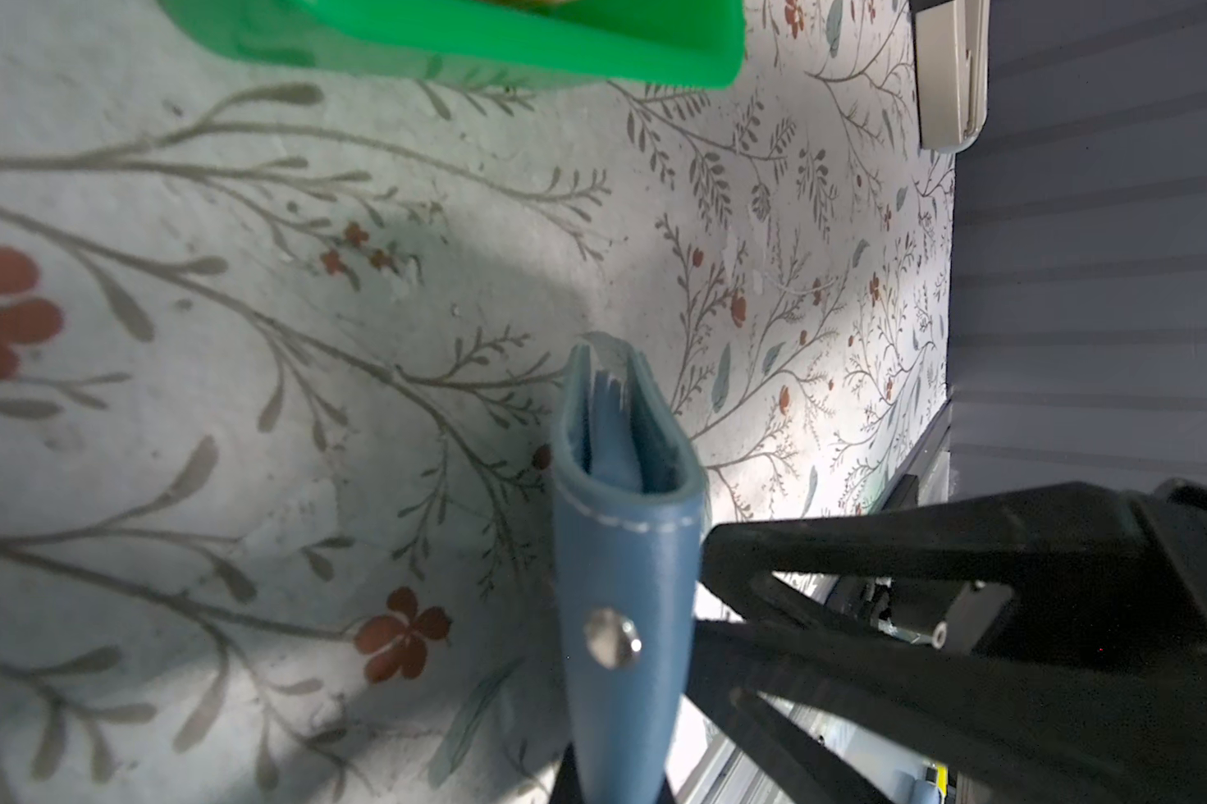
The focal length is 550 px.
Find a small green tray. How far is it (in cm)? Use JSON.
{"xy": [353, 19], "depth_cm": 5.2}
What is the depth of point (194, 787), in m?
0.083
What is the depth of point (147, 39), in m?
0.071
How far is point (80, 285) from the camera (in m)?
0.068
